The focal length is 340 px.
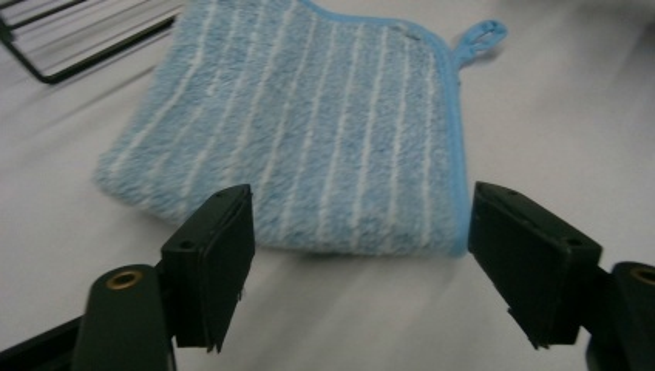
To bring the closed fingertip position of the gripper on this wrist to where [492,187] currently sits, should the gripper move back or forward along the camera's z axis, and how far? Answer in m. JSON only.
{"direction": "back", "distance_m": 0.021}

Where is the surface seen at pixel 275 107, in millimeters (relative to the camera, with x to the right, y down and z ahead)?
(-23, -35, 151)

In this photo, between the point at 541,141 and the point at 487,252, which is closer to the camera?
the point at 487,252

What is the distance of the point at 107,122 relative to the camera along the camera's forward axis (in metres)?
0.169

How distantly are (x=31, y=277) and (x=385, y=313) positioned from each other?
0.140 metres

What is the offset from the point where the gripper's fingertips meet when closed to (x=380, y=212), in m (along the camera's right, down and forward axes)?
(0.010, 0.004, 0.015)

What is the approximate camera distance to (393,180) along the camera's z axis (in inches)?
5.44

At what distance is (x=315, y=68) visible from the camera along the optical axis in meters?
0.168

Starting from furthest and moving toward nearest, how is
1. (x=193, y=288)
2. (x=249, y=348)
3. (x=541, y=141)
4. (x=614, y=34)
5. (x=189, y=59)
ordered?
(x=614, y=34) → (x=541, y=141) → (x=189, y=59) → (x=249, y=348) → (x=193, y=288)

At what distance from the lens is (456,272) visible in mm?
144

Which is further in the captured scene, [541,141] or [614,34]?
[614,34]

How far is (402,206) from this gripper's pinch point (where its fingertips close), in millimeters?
26

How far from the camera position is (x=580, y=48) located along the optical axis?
22.7cm

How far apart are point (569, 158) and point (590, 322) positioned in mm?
144

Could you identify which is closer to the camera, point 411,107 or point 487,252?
point 487,252

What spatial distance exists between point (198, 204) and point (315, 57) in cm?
9.7

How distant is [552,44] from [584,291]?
0.740 ft

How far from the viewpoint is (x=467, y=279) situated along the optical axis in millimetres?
143

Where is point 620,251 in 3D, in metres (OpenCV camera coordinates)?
(0.137, 0.031, 0.154)

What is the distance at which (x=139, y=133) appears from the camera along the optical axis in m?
0.135

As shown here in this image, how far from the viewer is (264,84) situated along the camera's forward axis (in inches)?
6.10

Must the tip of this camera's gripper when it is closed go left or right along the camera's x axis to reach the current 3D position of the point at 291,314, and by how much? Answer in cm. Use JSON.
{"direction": "left", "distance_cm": 2.5}

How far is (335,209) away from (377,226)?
1.7 centimetres

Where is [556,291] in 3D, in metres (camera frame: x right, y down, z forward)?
(0.047, 0.022, 0.067)

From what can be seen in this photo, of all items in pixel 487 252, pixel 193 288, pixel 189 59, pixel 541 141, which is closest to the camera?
pixel 193 288

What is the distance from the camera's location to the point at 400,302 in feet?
0.447
